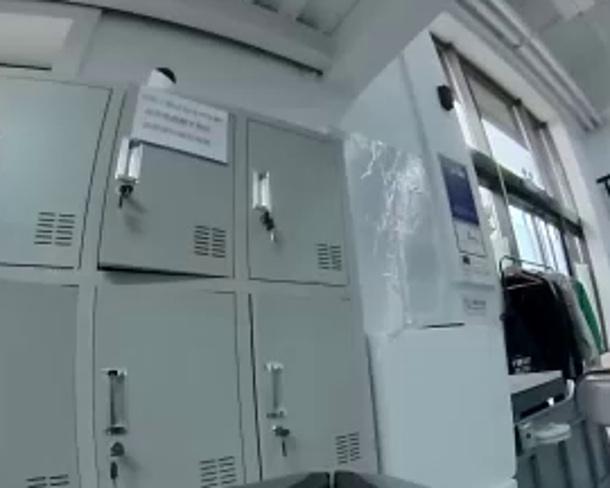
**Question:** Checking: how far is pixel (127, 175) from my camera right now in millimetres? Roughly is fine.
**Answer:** 637 millimetres

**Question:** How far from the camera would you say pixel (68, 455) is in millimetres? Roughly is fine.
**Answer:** 433 millimetres

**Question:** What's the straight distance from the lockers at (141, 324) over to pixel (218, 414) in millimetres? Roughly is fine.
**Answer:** 218 millimetres

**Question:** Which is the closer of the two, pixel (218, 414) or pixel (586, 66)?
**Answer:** Pixel (218, 414)

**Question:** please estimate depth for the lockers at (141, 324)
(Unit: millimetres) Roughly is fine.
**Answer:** 574 millimetres

